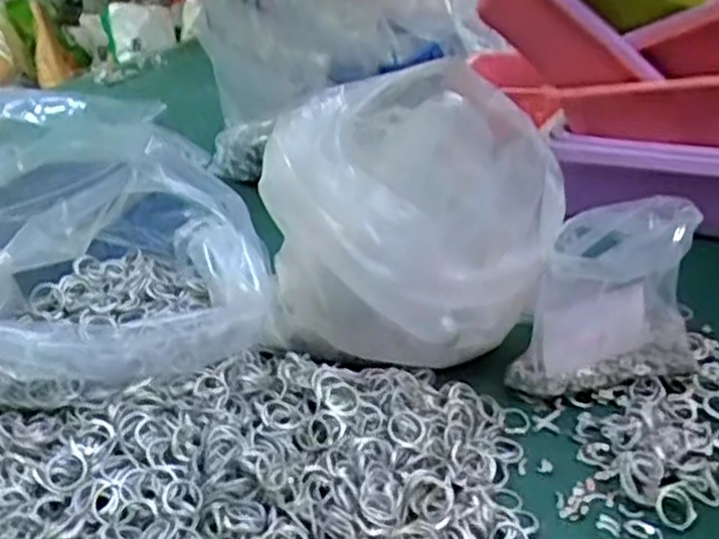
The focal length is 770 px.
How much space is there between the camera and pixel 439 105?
0.497m

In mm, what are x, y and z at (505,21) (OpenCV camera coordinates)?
(132, -225, 700)

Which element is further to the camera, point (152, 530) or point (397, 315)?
point (397, 315)

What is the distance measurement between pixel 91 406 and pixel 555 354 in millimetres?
300

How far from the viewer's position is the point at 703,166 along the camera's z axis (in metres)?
0.634

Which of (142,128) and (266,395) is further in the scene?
(142,128)

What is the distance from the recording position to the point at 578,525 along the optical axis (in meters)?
0.433

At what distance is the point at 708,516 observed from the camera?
1.403 feet

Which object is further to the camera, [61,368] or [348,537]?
[61,368]

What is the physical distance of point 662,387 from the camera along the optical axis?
515 millimetres

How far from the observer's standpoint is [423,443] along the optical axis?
1.492 feet

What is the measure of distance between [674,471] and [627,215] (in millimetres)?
158

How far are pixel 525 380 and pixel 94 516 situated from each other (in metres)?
0.288

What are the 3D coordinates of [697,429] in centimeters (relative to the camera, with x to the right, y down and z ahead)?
(21.2, 10.1, 48.5)

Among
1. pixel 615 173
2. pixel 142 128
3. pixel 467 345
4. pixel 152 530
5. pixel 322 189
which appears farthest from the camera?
pixel 142 128

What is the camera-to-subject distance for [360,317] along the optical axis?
1.618ft

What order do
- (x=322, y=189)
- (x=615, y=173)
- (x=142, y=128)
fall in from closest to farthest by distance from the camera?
(x=322, y=189), (x=615, y=173), (x=142, y=128)

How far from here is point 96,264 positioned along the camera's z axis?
1.824ft

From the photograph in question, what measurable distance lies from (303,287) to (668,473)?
254 mm

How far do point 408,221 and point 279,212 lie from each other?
101mm

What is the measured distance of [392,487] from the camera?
423 millimetres

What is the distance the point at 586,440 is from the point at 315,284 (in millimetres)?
200

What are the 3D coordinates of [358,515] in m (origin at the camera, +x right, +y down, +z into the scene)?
(-0.001, 0.127, 0.398)
